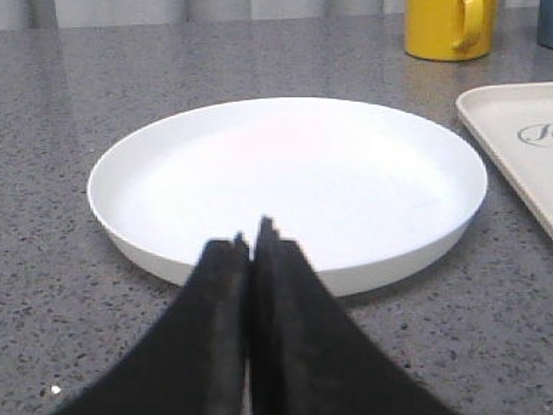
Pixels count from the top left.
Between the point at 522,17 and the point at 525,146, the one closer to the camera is the point at 525,146.
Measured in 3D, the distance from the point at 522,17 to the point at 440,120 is 28.6 centimeters.
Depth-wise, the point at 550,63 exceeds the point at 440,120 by 9.1 centimeters.
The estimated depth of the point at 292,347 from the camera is 8.5 centimeters.
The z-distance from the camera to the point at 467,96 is 43.6 centimeters.
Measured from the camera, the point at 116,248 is 31.6 centimeters away.
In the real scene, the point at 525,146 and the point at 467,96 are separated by 6.1 centimeters, point to point.
